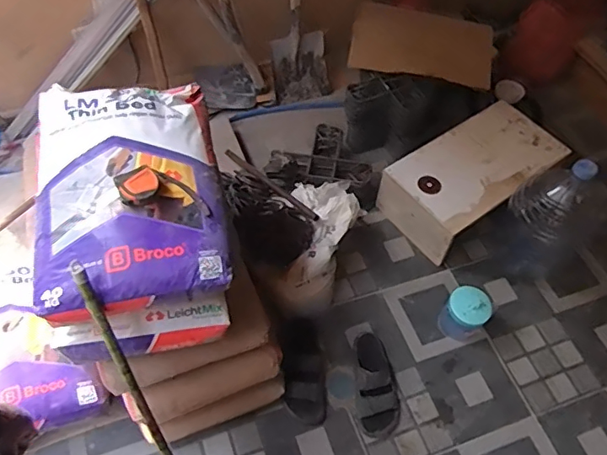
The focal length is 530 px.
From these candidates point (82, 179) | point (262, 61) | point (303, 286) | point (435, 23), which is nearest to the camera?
point (82, 179)

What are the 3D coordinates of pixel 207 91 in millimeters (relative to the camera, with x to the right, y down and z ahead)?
(-423, -600, 2304)

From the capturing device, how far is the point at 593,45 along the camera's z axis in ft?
7.612

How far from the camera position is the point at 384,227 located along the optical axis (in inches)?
78.19

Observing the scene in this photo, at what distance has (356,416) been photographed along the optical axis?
1.551 m

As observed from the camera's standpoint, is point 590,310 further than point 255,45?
No

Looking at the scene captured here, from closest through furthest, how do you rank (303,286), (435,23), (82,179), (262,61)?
(82,179)
(303,286)
(435,23)
(262,61)

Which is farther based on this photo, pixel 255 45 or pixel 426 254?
pixel 255 45

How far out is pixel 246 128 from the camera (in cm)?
225.4

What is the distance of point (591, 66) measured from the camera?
7.623ft

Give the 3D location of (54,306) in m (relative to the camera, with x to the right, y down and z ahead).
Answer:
(-0.418, 0.132, 0.867)

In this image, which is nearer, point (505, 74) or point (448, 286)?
point (448, 286)

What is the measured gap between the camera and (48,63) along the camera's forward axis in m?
2.009

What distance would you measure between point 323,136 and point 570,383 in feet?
4.010

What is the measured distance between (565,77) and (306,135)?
3.982 feet

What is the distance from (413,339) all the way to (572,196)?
2.147 ft

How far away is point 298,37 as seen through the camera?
2.298 metres

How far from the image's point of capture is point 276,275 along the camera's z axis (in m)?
1.565

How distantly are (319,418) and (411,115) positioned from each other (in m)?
1.140

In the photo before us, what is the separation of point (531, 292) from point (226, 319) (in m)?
1.233

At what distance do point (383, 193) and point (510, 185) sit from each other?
0.442 meters

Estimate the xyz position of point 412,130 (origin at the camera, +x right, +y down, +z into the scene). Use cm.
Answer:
(41.0, -36.6, 199.4)

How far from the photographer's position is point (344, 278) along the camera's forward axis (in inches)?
72.32
